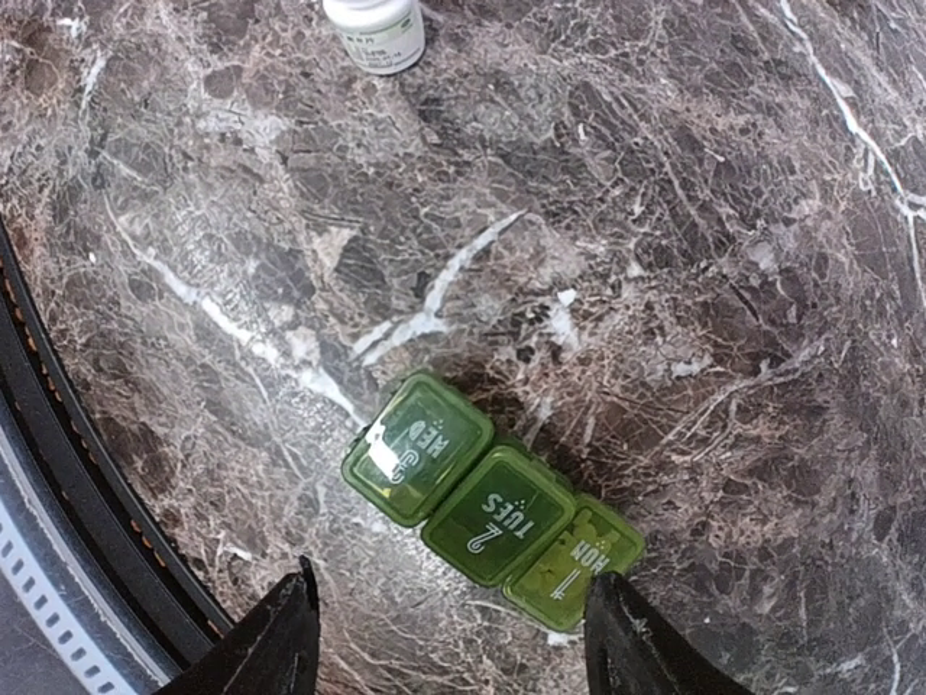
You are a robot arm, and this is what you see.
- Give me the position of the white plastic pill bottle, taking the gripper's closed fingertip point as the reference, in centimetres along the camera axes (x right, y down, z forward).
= [-2.1, -14.8, 3.6]
